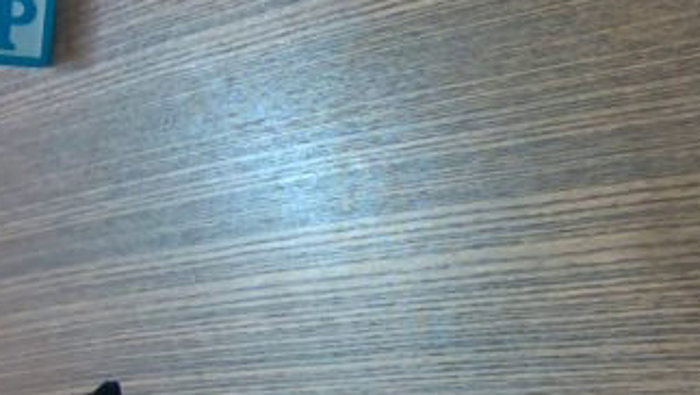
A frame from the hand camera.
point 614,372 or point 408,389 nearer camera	point 614,372
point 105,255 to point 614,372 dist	0.174 meters
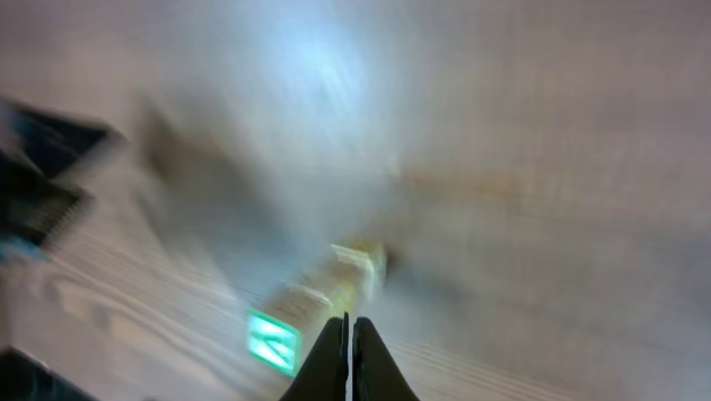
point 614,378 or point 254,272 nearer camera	point 614,378
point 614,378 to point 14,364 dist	0.916 meters
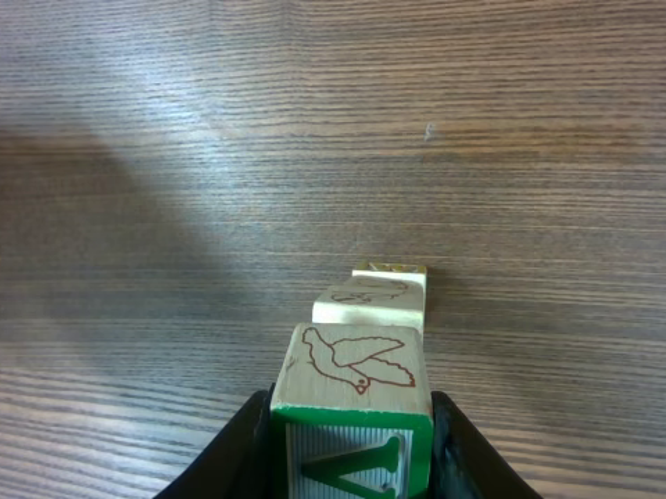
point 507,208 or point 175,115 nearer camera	point 507,208
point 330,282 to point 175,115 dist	0.113 meters
